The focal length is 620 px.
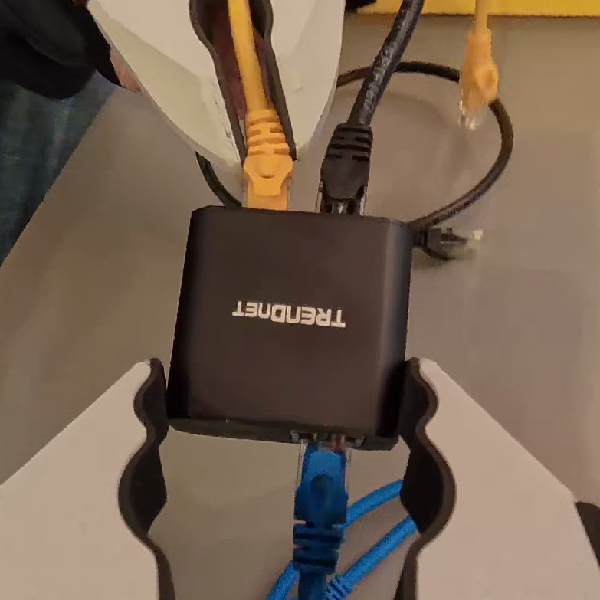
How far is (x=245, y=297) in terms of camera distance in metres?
0.140

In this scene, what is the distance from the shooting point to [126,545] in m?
0.077

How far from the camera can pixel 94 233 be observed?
14.03 inches

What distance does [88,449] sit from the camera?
0.097m

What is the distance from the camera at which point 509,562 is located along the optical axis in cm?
7.6

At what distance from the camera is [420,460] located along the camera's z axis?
0.101 meters

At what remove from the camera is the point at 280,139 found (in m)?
0.160

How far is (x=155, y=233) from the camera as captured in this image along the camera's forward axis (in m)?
0.353

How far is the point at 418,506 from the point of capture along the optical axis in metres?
0.103
